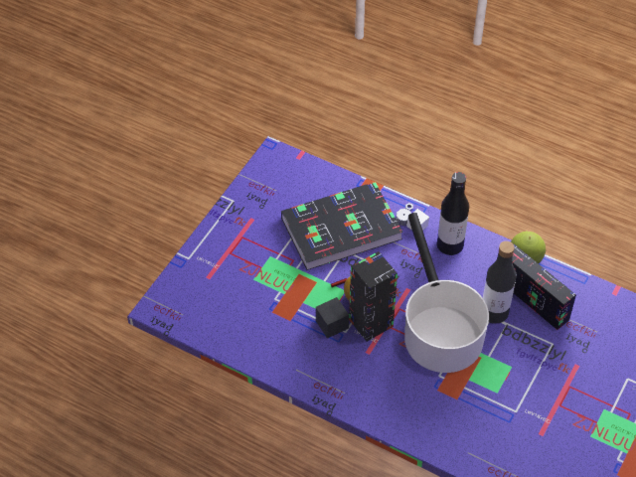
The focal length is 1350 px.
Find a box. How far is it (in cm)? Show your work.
Pixel: (373, 296)
Endpoints: (350, 295), (395, 297)
Size in pixels = √((395 - 350)² + (297 - 295)²) = 45 px
Physical size ≈ 9.2 cm
Distance from the camera = focal length × physical size / size in pixels = 1350 × 9.2 / 45 = 276.0 cm
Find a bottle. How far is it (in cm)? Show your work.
Pixel: (500, 284)
Endpoints: (486, 279), (514, 285)
Size in pixels = √((514 - 486)² + (285 - 279)²) = 29 px
Physical size ≈ 5.6 cm
Distance from the camera = focal length × physical size / size in pixels = 1350 × 5.6 / 29 = 260.7 cm
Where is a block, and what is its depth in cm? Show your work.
Pixel: (332, 317)
Endpoints: (324, 303), (339, 332)
Size in pixels = √((339 - 324)² + (332 - 303)²) = 33 px
Physical size ≈ 6.9 cm
Distance from the camera = focal length × physical size / size in pixels = 1350 × 6.9 / 33 = 282.3 cm
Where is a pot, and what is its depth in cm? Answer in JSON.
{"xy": [443, 317], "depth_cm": 287.5}
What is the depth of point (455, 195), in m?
2.838
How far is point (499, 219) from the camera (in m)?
3.920
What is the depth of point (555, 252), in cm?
384.7
